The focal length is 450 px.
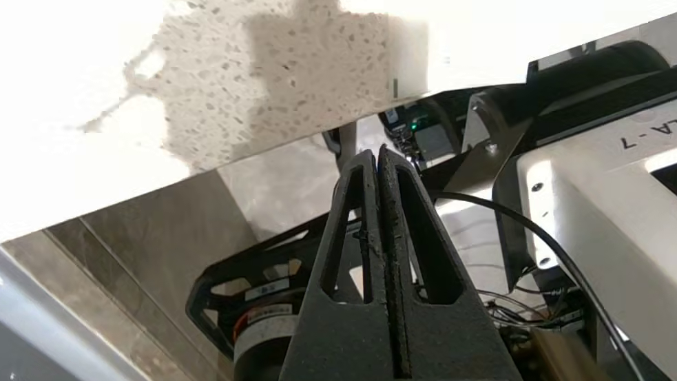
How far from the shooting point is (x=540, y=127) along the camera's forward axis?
374 mm

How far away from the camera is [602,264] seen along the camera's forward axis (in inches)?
12.63

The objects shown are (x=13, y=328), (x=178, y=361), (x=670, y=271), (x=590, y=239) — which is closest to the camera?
(x=670, y=271)

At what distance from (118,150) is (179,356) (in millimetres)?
654

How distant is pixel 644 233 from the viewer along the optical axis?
271 mm

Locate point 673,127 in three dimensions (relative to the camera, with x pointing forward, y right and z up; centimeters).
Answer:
(32.6, 24.7, 4.7)

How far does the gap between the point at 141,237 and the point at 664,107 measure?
0.745m

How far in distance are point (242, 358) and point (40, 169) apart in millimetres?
208

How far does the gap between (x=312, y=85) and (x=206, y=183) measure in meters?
0.982

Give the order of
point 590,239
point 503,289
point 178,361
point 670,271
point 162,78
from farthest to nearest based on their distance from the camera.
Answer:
point 178,361 > point 503,289 > point 590,239 > point 670,271 > point 162,78

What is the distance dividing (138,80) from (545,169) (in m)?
0.296

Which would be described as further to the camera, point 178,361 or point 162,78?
point 178,361

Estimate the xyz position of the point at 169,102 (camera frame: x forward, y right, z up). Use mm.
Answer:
(205, -78, 41)

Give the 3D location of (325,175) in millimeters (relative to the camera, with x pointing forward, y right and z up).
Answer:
(1307, -40, 45)

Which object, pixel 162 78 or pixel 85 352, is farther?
pixel 85 352

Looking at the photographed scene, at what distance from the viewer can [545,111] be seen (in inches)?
15.64

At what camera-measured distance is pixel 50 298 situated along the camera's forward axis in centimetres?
61.0

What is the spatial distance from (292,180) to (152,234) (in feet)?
1.814

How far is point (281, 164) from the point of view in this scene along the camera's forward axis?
4.150 feet

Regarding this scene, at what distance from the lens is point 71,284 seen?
1.997 ft

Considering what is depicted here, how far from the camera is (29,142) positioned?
20.8cm

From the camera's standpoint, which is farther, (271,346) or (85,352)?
(85,352)

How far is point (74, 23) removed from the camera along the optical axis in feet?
0.591
